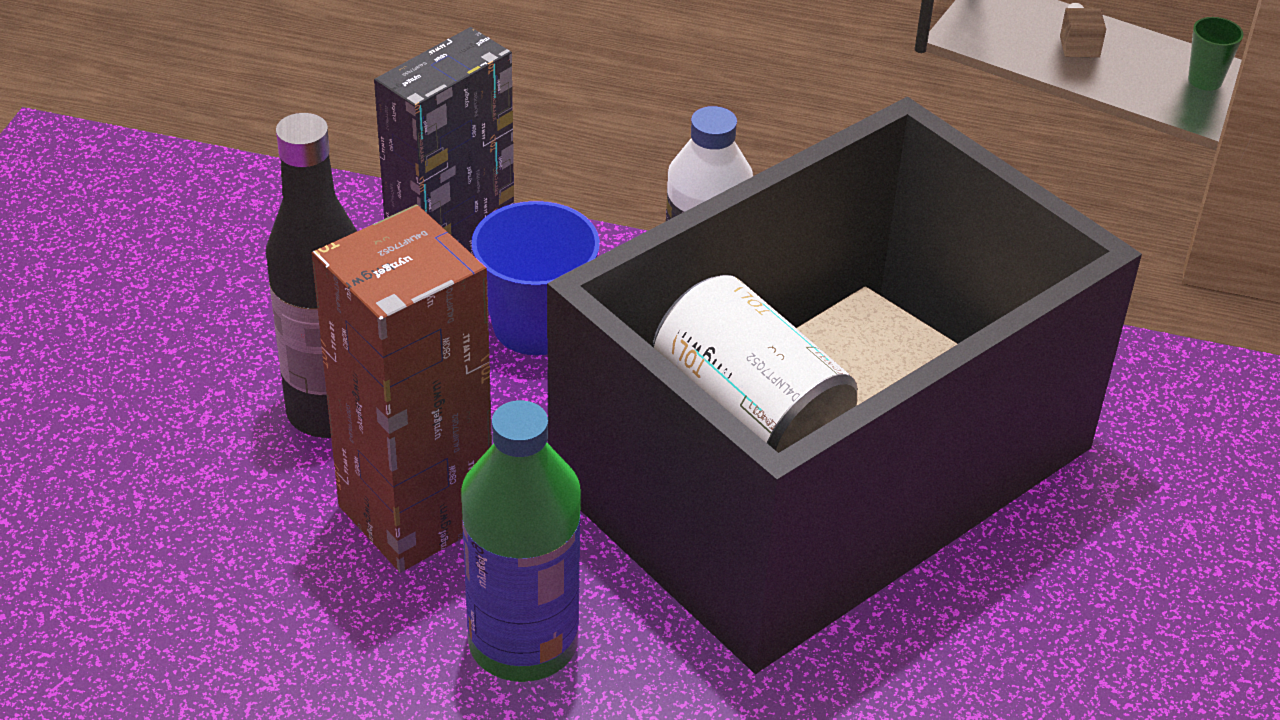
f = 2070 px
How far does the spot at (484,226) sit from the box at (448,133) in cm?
7
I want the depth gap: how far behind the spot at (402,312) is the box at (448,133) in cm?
24
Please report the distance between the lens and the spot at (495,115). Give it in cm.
140
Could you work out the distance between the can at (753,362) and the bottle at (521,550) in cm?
18
